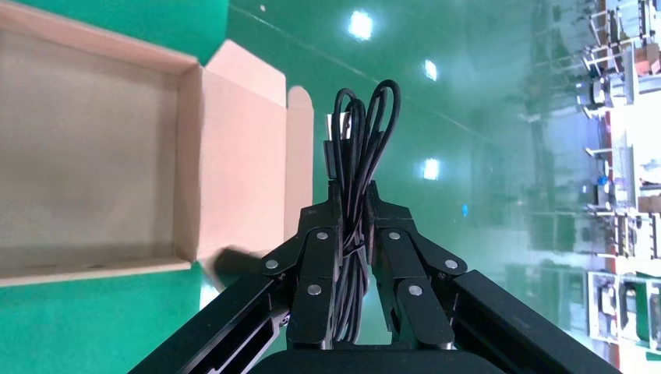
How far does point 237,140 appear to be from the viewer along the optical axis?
1.410ft

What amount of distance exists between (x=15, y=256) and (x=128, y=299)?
0.350ft

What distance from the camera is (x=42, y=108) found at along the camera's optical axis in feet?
1.051

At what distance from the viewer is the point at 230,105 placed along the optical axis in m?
0.423

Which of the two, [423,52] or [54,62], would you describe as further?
[423,52]

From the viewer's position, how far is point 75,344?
334 mm

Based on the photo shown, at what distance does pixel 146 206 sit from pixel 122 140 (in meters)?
0.076

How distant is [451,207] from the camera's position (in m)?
0.855

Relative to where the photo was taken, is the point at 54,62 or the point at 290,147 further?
the point at 290,147

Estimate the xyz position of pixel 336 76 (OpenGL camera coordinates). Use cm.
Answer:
(0.6, 20.0, -59.6)

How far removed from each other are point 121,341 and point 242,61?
0.355 metres

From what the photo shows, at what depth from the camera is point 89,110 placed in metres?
0.345

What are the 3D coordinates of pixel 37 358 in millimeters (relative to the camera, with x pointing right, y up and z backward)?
(-276, -157, -316)

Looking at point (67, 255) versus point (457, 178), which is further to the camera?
point (457, 178)

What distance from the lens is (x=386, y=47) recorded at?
69.7 centimetres

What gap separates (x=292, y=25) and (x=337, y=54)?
3.79 inches

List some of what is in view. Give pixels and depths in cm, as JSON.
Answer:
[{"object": "box", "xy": [86, 156], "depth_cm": 34.2}]

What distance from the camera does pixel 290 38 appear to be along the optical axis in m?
0.534
